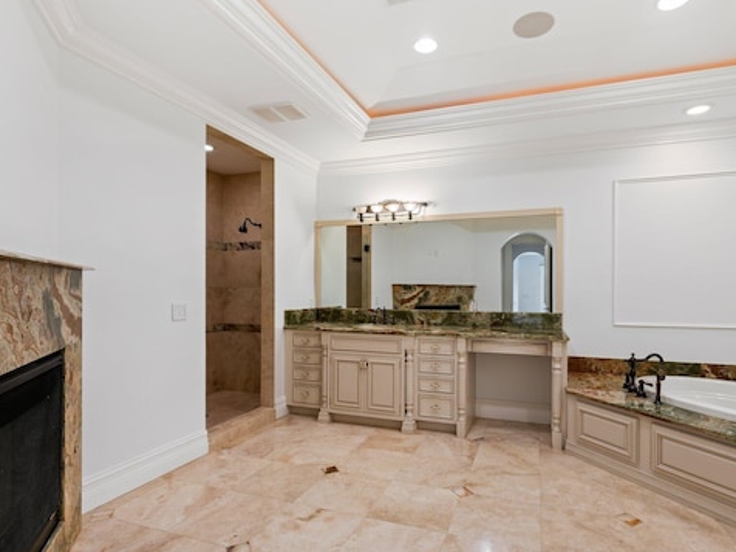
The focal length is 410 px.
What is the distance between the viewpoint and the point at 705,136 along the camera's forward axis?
3.14 m

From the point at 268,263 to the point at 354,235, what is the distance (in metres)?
0.99

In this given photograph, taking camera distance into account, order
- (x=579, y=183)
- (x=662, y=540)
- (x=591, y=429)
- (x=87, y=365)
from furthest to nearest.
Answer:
(x=579, y=183), (x=591, y=429), (x=87, y=365), (x=662, y=540)

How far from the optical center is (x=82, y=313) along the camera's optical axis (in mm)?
2306

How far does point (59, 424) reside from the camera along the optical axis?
1926 millimetres

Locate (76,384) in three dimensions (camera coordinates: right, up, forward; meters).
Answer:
(-1.36, -0.52, 2.04)

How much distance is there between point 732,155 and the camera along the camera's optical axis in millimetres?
3086

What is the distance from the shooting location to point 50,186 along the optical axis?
2193mm

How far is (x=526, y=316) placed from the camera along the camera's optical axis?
3695 mm

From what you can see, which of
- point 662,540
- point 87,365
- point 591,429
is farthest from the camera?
point 591,429

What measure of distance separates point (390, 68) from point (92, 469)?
3.14 m

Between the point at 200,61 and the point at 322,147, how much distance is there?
150cm

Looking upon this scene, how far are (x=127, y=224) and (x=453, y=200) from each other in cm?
269

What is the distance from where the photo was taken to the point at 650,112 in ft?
9.63

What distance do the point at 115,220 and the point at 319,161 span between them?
2298 mm

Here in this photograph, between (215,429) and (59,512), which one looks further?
(215,429)

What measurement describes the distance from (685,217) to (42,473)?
4.38 meters

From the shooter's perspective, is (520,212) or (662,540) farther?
(520,212)

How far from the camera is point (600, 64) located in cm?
273

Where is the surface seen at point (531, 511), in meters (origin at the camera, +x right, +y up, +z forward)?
(0.91, -1.31, 2.18)

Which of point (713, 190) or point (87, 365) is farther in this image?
point (713, 190)

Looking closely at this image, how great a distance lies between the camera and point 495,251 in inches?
151

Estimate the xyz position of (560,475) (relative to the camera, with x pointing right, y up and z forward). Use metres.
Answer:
(1.29, -1.33, 2.61)
